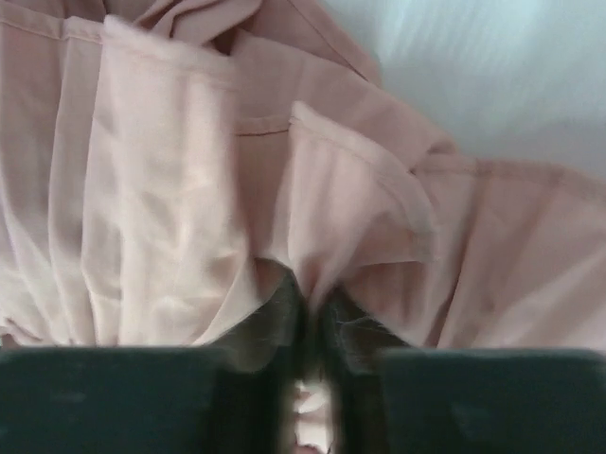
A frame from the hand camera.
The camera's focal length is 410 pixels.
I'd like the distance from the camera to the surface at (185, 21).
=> 6.1 inches.
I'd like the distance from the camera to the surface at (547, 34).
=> 5.3 inches.
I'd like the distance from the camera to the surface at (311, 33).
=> 6.2 inches.
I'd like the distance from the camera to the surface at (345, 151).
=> 5.1 inches.
